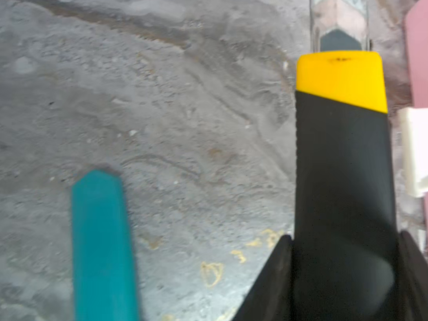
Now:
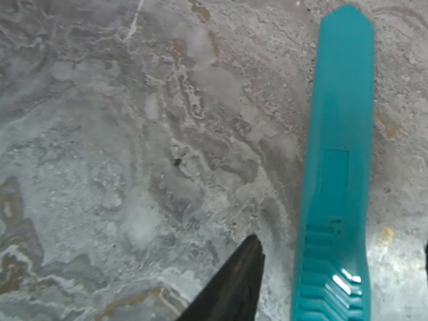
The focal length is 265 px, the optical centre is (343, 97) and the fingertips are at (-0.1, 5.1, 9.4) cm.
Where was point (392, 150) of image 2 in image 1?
[158, 256]
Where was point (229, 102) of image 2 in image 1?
out of view
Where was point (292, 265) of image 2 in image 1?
out of view
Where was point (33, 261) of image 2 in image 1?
out of view
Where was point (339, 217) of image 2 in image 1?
out of view
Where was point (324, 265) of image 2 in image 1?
out of view
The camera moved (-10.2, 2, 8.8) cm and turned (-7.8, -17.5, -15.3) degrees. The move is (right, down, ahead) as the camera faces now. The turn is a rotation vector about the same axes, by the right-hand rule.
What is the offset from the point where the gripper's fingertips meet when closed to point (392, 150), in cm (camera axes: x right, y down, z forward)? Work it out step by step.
Match in image 1: (158, 256)
Lens distortion: small
Corrected for the turn = (158, 256) rotated by (7.8, 17.5, 15.3) degrees = (243, 158)
Shift in x = 243 - 392 = -149 px
Pixels from centre = 243 - 343 = -100 px
Depth = (focal length * move right - pixels from centre * move ahead) / shift = (265 * (-10.2) - (-100) * 8.8) / (-149) = (-2703 - (-880)) / (-149) = -1823 / (-149) = 12.2 cm
Right of the camera = (x - centre x) * depth / focal length = (392 - 343) * 12.2 / 265 = 2.3 cm
Down from the camera = (y - centre y) * depth / focal length = (150 - 97) * 12.2 / 265 = 2.4 cm
From the fingertips = (right, down, depth) - fingertips = (2.3, 2.4, 12.2) - (-0.1, 5.1, 9.4) = (2.4, -2.7, 2.8) cm
Would closing now pinch that exact spot? no
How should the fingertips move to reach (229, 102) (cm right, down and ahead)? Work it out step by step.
Match in image 1: out of view, so can't triangulate
Depth by eye: about 11.9 cm
Right of the camera = (x - centre x) * depth / focal length = (229 - 343) * 11.9 / 265 = -5.1 cm
Down from the camera = (y - centre y) * depth / focal length = (102 - 97) * 11.9 / 265 = 0.2 cm
From the fingertips = (right, down, depth) - fingertips = (-5.1, 0.2, 11.9) - (-0.1, 5.1, 9.4) = (-5.0, -4.9, 2.5) cm
Would closing now pinch that exact spot? no
